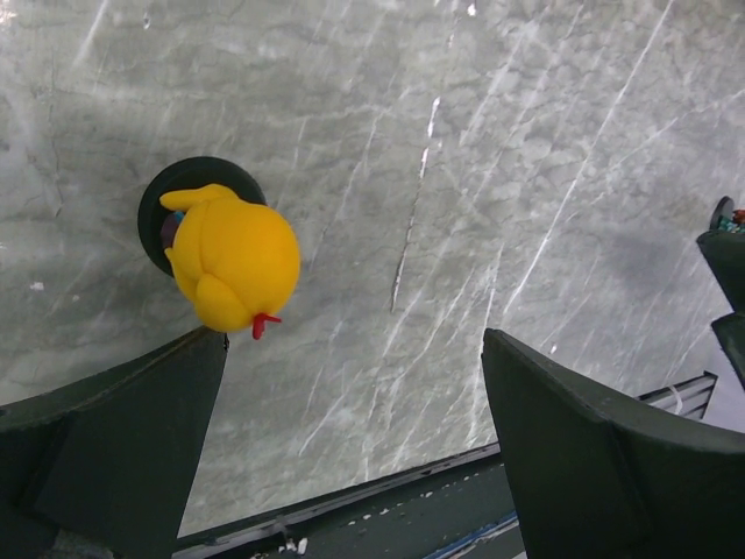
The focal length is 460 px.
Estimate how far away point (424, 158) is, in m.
0.219
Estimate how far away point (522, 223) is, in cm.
28.0
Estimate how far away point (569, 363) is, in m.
0.374
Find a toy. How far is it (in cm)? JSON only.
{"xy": [211, 232], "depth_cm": 12.1}
